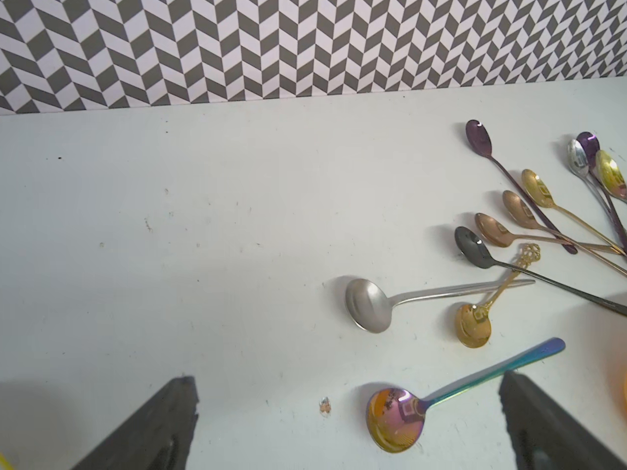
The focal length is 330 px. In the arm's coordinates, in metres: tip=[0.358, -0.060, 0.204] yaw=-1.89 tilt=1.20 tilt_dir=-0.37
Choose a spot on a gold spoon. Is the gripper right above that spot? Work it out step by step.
Gold spoon: pixel (535, 187)
Going straight down, the gripper lands at: (295, 457)
Error right in the image ≈ 0.291 m
Error up in the image ≈ 0.260 m
Image right, in the arm's axes = (cos(yaw), sin(yaw)) = (cos(-1.89), sin(-1.89)) = (-0.314, -0.949)
Image up, in the arm's axes = (-sin(yaw), cos(yaw)) = (0.949, -0.314)
Move = error right × image right + error up × image up = 0.291 × (-0.314, -0.949) + 0.260 × (0.949, -0.314) = (0.155, -0.358) m
Target = tip + move = (0.358, -0.060) + (0.155, -0.358) = (0.513, -0.418) m
Distance to move = √(0.155² + (-0.358)²) = 0.390 m
Lined up (within 0.02 m)? 0.390 ≥ 0.02, so no
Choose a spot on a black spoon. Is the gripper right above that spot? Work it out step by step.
Black spoon: pixel (469, 242)
Going straight down, the gripper lands at: (295, 457)
Error right in the image ≈ 0.172 m
Error up in the image ≈ 0.170 m
Image right, in the arm's axes = (cos(yaw), sin(yaw)) = (cos(-1.89), sin(-1.89)) = (-0.314, -0.949)
Image up, in the arm's axes = (-sin(yaw), cos(yaw)) = (0.949, -0.314)
Move = error right × image right + error up × image up = 0.172 × (-0.314, -0.949) + 0.170 × (0.949, -0.314) = (0.107, -0.217) m
Target = tip + move = (0.358, -0.060) + (0.107, -0.217) = (0.465, -0.277) m
Distance to move = √(0.107² + (-0.217)²) = 0.242 m
Lined up (within 0.02 m)? 0.242 ≥ 0.02, so no
